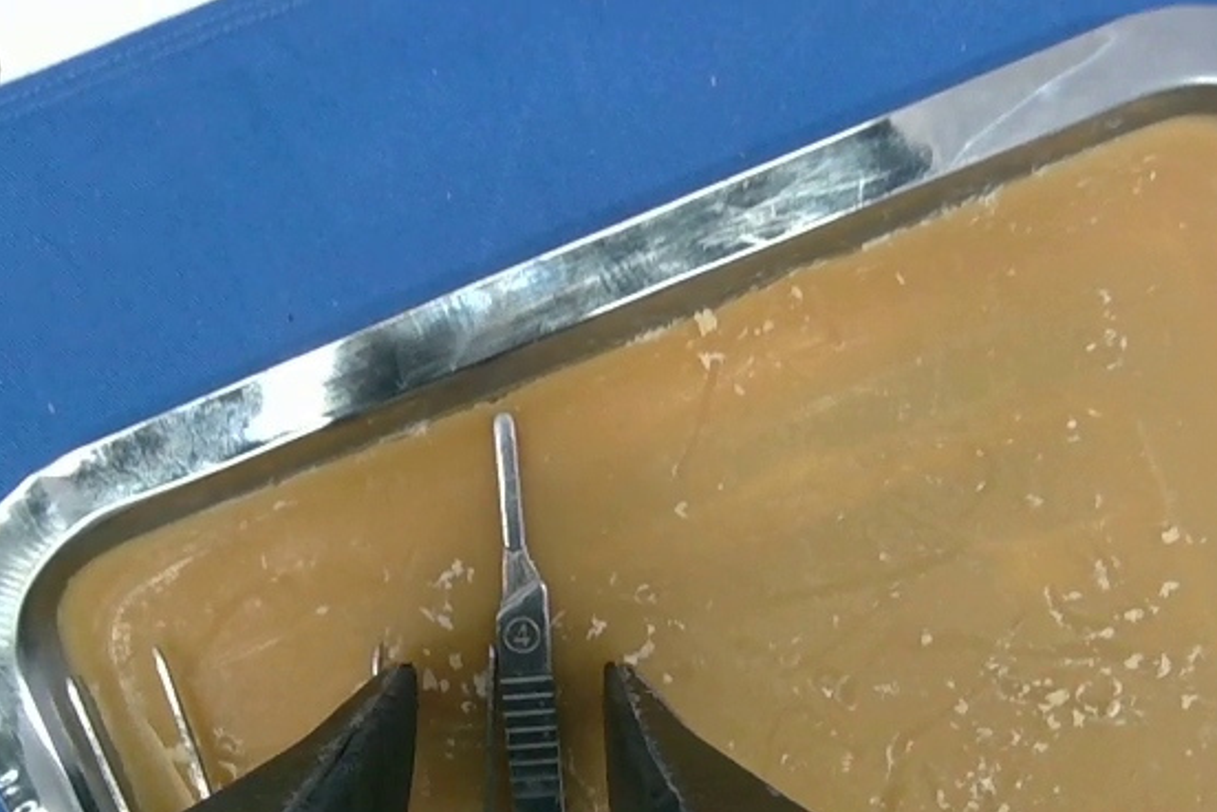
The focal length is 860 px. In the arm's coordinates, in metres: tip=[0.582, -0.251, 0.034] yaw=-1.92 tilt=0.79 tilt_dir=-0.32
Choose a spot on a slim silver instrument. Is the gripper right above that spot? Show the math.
Slim silver instrument: at (528, 702)
Spot straight below the gripper: (513, 668)
Offset right in the image ≈ 0.002 m
Offset up in the image ≈ -0.007 m
Image right, in the arm's axes = (cos(yaw), sin(yaw)) = (cos(-1.92), sin(-1.92)) = (-0.342, -0.940)
Image up, in the arm's axes = (-sin(yaw), cos(yaw)) = (0.940, -0.342)
Move = offset right × image right + offset up × image up = 0.002 × (-0.342, -0.940) + (-0.007) × (0.940, -0.342) = (-0.007, 0.001) m
New position = tip + move = (0.582, -0.251) + (-0.007, 0.001) = (0.575, -0.250) m
Distance to move = √((-0.007)² + 0.001²) = 0.007 m
Lined up (within 0.02 m)? 0.007 < 0.02, so yes
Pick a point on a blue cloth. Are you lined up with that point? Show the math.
Blue cloth: at (82, 248)
Spot straight below the gripper: (513, 668)
Offset right in the image ≈ -0.076 m
Offset up in the image ≈ 0.074 m
Image right, in the arm's axes = (cos(yaw), sin(yaw)) = (cos(-1.92), sin(-1.92)) = (-0.342, -0.940)
Image up, in the arm's axes = (-sin(yaw), cos(yaw)) = (0.940, -0.342)
Move = offset right × image right + offset up × image up = -0.076 × (-0.342, -0.940) + 0.074 × (0.940, -0.342) = (0.096, 0.046) m
New position = tip + move = (0.582, -0.251) + (0.096, 0.046) = (0.678, -0.205) m
Distance to move = √(0.096² + 0.046²) = 0.106 m
Lined up (within 0.02 m)? 0.106 ≥ 0.02, so no
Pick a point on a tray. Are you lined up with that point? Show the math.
Tray: at (1140, 71)
Spot straight below the gripper: (513, 668)
Offset right in the image ≈ 0.103 m
Offset up in the image ≈ 0.100 m
Image right, in the arm's axes = (cos(yaw), sin(yaw)) = (cos(-1.92), sin(-1.92)) = (-0.342, -0.940)
Image up, in the arm's axes = (-sin(yaw), cos(yaw)) = (0.940, -0.342)
Move = offset right × image right + offset up × image up = 0.103 × (-0.342, -0.940) + 0.100 × (0.940, -0.342) = (0.059, -0.131) m
New position = tip + move = (0.582, -0.251) + (0.059, -0.131) = (0.641, -0.382) m
Distance to move = √(0.059² + (-0.131)²) = 0.144 m
Lined up (within 0.02 m)? 0.144 ≥ 0.02, so no
